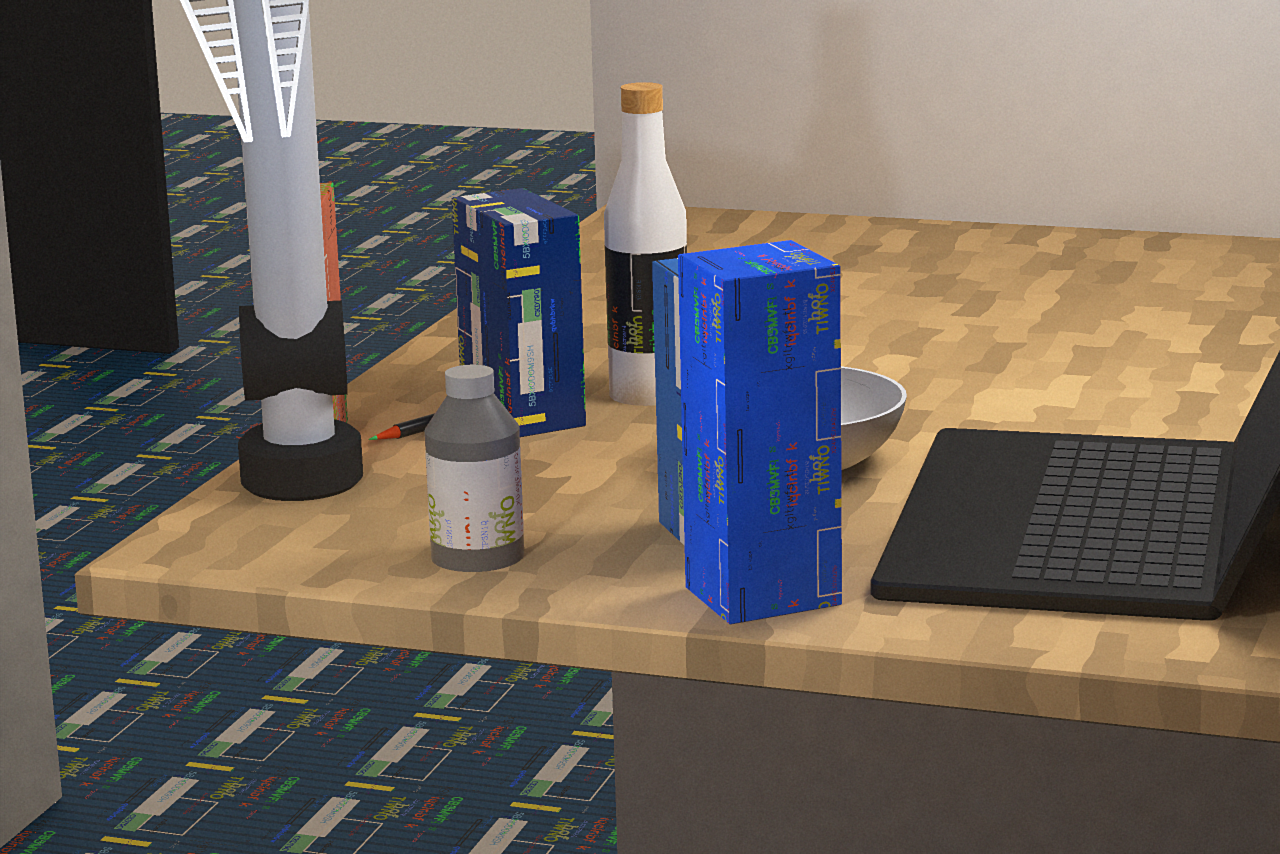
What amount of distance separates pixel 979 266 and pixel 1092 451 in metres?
0.542

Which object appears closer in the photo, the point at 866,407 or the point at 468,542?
the point at 468,542

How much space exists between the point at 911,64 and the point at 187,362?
100.82 inches

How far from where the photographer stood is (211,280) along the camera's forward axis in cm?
543.2

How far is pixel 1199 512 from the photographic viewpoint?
180.9 cm

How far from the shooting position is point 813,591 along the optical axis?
66.81 inches

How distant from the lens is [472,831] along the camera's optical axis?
3.141 meters

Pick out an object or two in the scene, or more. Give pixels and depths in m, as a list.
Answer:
- bottle [638, 242]: 2.057 m

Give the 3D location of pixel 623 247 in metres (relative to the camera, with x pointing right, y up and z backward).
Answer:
(-0.012, 0.130, -2.063)

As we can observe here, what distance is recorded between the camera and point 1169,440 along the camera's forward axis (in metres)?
1.949

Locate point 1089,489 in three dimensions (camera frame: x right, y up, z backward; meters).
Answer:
(0.292, -0.041, -1.854)

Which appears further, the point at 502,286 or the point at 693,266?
the point at 502,286

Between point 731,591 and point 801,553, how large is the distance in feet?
0.158

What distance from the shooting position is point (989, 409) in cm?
206.5

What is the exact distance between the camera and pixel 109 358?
16.228ft

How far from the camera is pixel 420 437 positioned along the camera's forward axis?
6.685 ft

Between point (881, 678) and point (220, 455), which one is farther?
point (220, 455)

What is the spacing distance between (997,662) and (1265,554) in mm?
246
